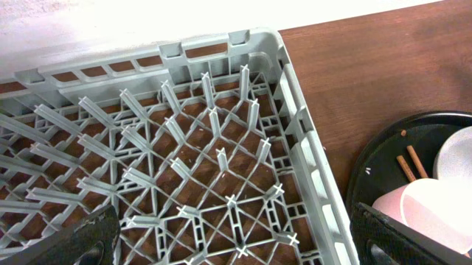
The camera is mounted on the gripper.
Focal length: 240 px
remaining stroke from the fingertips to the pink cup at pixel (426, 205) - 13.0cm
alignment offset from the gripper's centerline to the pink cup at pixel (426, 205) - right: 21.1cm, down: 11.4cm
